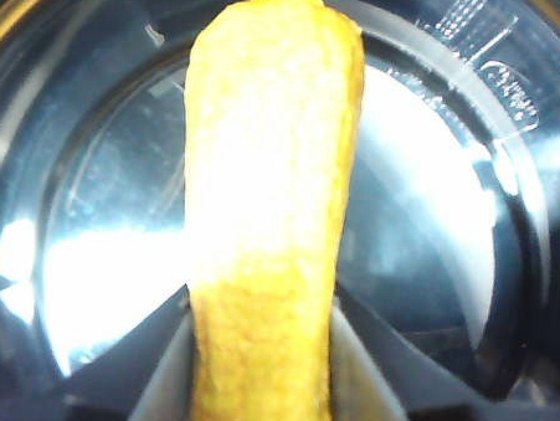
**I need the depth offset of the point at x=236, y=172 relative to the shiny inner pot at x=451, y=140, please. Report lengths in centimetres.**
-7 cm

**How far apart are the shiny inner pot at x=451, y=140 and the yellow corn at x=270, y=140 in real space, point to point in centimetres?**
9 cm

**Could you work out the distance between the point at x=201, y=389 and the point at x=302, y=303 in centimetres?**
3 cm

